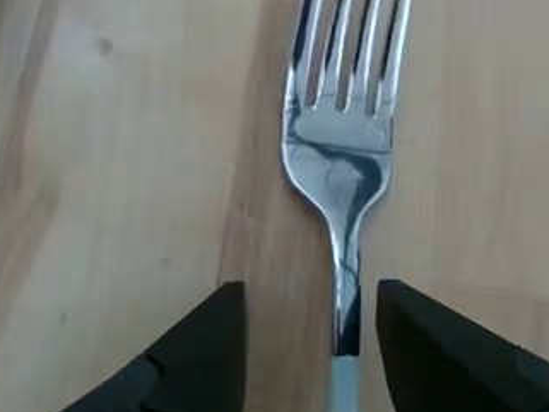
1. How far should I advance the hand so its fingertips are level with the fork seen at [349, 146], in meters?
0.015 meters
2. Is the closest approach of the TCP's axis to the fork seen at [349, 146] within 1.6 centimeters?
no
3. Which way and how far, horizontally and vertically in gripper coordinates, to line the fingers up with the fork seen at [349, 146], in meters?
right by 0.009 meters and up by 0.027 meters
